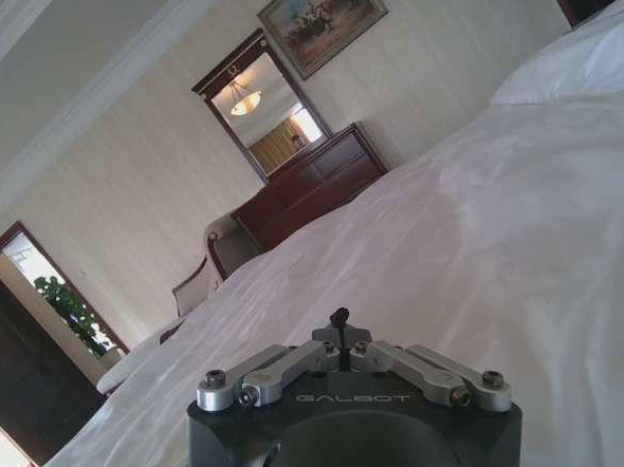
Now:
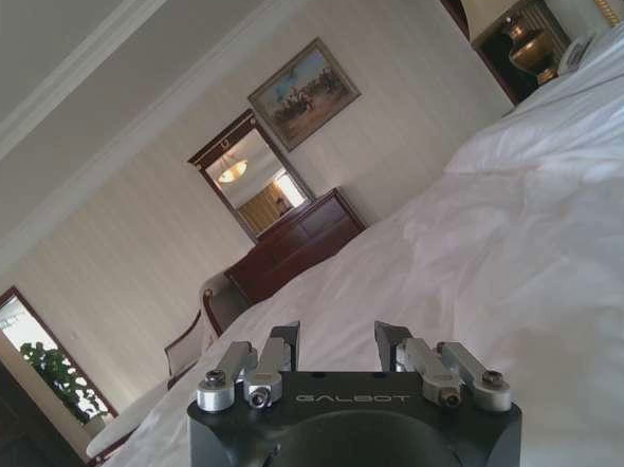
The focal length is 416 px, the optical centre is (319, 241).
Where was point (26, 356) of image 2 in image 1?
[41, 290]
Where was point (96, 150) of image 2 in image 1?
[92, 75]
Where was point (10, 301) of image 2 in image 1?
[16, 236]
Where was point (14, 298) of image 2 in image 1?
[20, 234]
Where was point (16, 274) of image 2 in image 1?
[20, 208]
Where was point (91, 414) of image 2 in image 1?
[107, 347]
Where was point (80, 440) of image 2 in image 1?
[96, 372]
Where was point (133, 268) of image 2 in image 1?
[138, 207]
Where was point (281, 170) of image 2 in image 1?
[299, 103]
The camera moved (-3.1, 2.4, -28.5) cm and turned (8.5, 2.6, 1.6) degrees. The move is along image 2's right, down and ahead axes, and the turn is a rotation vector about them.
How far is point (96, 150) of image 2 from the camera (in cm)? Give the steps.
Match in image 1: (92, 75)
Lens distortion: small
Corrected for the turn = (92, 75) rotated by (-8.5, -2.6, -1.6) degrees = (74, 146)
Disparity in x = 74 - 96 = -22 px
Pixels from centre = 74 - 319 = -245 px
Depth = (focal length * move right - pixels from centre * move ahead) / disparity = (416 * (-3.1) - (-245) * (-28.5)) / (-22) = (-1289.6 - 6982.5) / (-22) = -8272.1 / (-22) = 376.0 cm
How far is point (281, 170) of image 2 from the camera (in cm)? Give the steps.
Match in image 1: (299, 103)
Lens distortion: small
Corrected for the turn = (299, 103) rotated by (-8.5, -2.6, -1.6) degrees = (278, 169)
Disparity in x = 278 - 281 = -3 px, too small to triangulate
Estimated depth: about 370.1 cm
